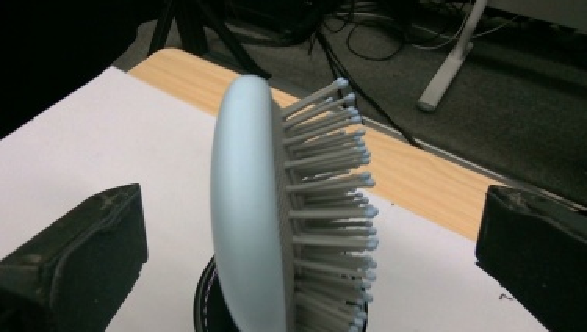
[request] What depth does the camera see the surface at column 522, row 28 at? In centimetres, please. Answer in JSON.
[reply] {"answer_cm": 168.7}
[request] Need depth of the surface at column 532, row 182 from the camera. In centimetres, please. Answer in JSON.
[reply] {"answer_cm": 115.3}
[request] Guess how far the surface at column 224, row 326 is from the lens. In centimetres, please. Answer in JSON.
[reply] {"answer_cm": 18.2}
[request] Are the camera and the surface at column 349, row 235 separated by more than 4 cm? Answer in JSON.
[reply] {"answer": true}
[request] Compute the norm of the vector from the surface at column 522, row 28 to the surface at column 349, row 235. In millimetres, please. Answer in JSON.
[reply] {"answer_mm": 2051}
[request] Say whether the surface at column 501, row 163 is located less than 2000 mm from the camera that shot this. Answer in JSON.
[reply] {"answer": true}
